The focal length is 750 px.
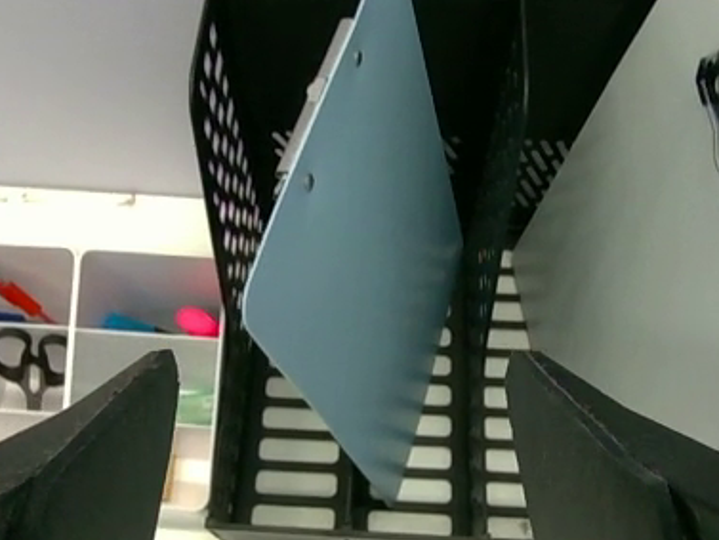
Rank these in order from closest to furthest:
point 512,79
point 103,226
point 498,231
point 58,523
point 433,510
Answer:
point 58,523 → point 512,79 → point 498,231 → point 433,510 → point 103,226

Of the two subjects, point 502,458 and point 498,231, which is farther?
point 502,458

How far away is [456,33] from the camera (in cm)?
41.9

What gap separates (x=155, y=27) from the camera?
46.8 centimetres

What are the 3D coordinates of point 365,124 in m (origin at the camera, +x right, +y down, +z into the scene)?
(0.003, -0.067, 0.347)

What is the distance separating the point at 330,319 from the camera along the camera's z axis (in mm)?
350

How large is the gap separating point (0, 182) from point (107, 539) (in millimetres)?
632

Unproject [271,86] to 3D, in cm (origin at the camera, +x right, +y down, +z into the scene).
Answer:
(-5.5, -11.6, 47.0)

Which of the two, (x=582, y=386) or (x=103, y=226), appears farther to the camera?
(x=103, y=226)

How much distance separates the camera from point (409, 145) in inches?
16.30

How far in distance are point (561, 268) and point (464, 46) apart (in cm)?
17.5

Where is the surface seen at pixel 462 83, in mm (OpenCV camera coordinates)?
(63, -114, 457)

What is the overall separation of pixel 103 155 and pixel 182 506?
28.4cm

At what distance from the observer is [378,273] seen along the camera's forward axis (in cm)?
40.4

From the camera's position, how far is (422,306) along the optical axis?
50.9 centimetres

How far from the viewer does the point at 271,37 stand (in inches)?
16.94

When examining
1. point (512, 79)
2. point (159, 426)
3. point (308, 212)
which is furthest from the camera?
point (512, 79)

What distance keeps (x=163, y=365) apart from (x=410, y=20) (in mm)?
298

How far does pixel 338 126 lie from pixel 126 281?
9.73 inches

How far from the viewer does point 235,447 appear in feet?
1.716

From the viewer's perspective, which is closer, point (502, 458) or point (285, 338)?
point (285, 338)

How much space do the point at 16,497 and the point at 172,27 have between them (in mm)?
434

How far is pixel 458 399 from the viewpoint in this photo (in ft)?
1.869
